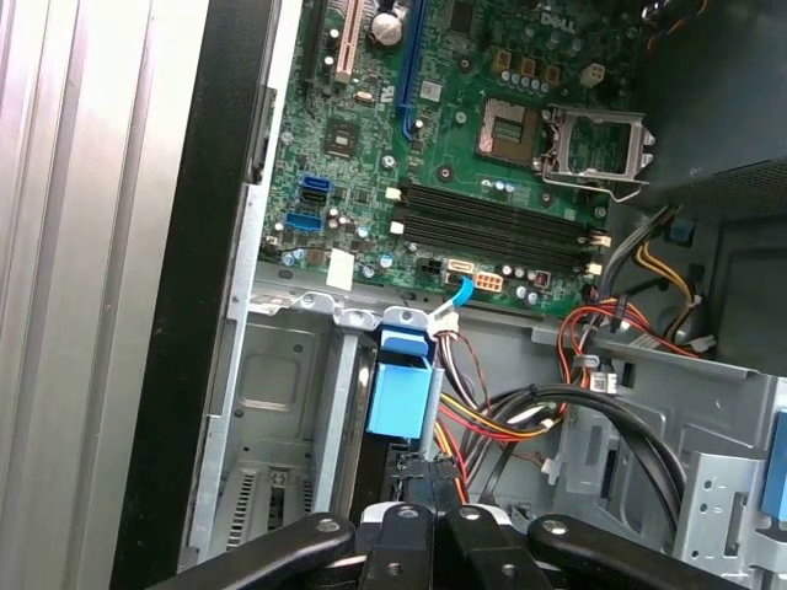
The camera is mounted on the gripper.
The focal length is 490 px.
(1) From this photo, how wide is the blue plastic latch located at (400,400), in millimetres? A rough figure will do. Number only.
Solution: 21
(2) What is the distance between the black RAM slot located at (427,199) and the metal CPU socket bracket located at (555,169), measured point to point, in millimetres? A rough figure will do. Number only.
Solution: 98
